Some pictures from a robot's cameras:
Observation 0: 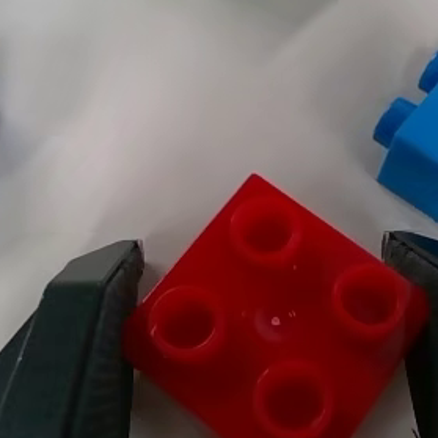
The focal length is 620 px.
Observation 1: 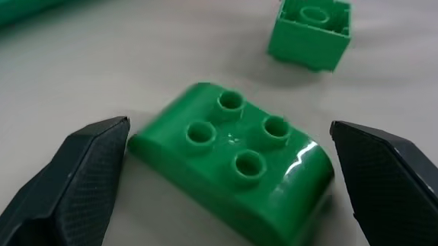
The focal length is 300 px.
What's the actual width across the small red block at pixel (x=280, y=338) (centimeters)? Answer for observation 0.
3.2cm or so.
